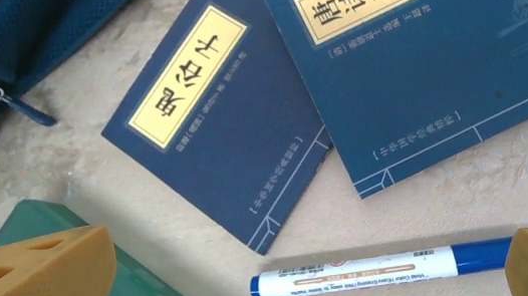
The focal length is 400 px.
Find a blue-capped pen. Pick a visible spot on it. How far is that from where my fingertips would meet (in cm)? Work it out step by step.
Where the fingertips would meet: pixel (309, 246), depth ≈ 9.4 cm
Blue-capped pen: pixel (379, 270), depth ≈ 18.9 cm
Forward = object depth − fingertip depth = 18.9 − 9.4 = 9.5 cm
Right of the fingertips ≈ 3.4 cm
Down from the fingertips ≈ 4.6 cm
Distance = √(forward² + right² + down²) = √(9.5² + 3.4² + 4.6²) = 11.1 cm
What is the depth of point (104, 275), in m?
0.092
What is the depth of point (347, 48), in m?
0.218
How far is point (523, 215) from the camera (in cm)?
19.2
